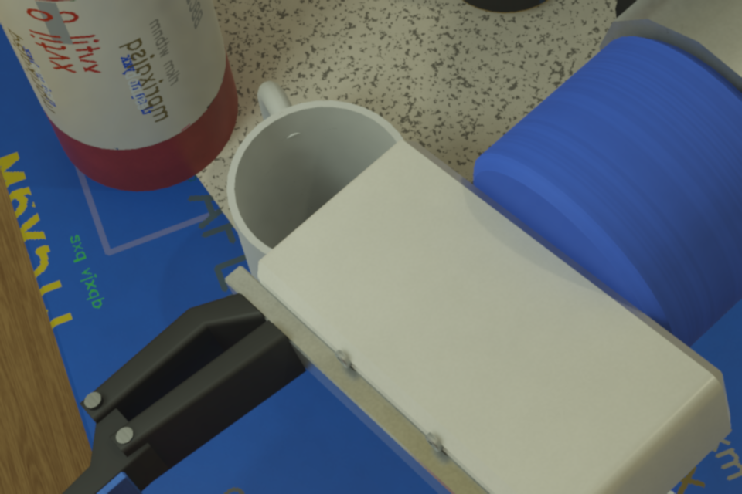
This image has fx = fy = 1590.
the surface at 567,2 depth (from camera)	30.5 inches.
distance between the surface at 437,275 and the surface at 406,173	1.3 inches.
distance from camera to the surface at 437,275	15.2 inches.
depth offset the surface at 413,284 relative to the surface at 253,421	-12.0 inches.
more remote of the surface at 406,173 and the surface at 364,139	The surface at 364,139.
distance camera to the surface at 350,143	26.0 inches.
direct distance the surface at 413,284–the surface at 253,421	12.5 inches.
